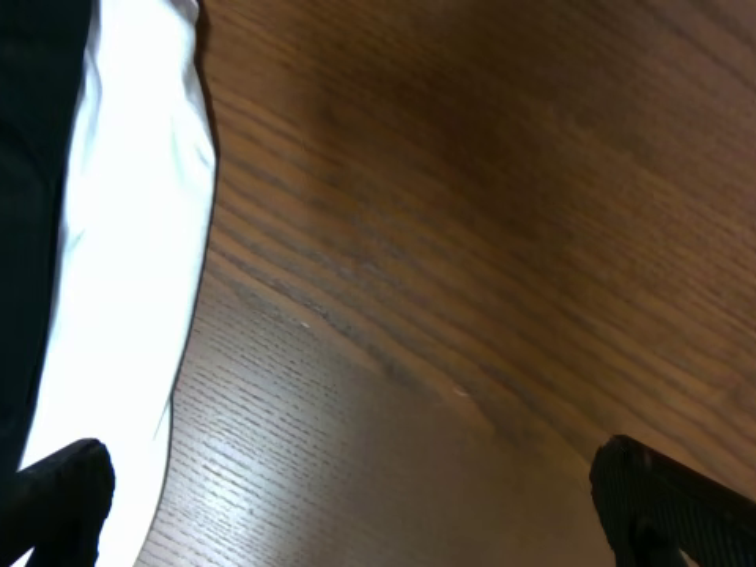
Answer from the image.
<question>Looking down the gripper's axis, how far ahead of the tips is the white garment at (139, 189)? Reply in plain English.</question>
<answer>The gripper's remaining advance to be level with the white garment at (139, 189) is 14.4 cm.</answer>
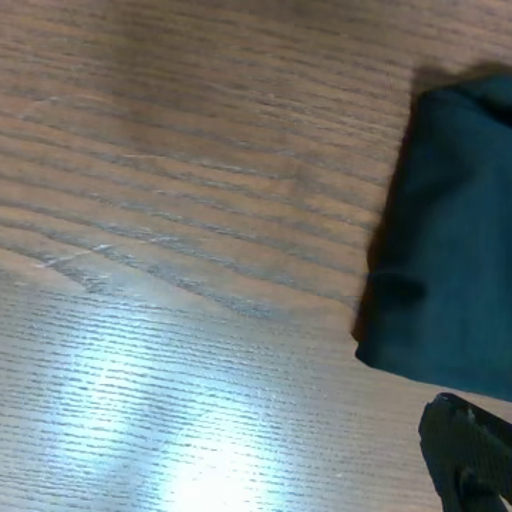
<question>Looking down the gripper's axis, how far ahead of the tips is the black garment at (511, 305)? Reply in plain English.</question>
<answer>The gripper's remaining advance to be level with the black garment at (511, 305) is 13.0 cm.</answer>
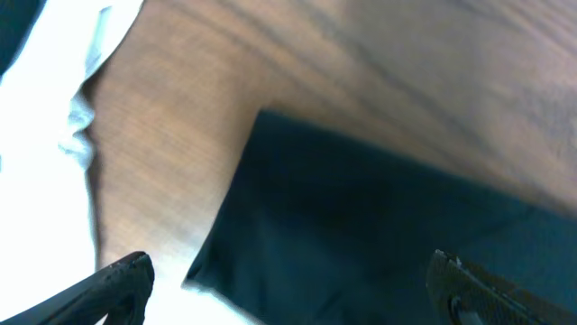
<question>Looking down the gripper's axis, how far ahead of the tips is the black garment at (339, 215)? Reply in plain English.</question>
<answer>The gripper's remaining advance to be level with the black garment at (339, 215) is 6.2 cm.</answer>
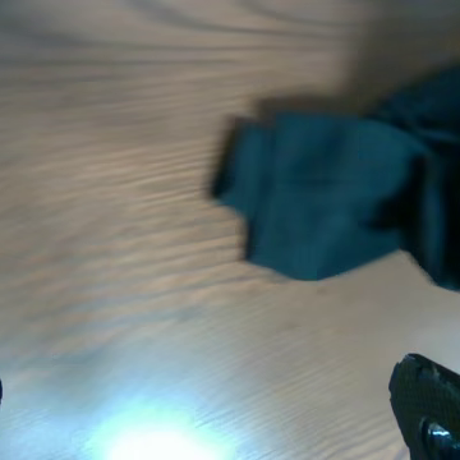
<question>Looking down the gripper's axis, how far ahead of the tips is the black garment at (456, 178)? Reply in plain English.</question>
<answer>The gripper's remaining advance to be level with the black garment at (456, 178) is 30.1 cm.</answer>
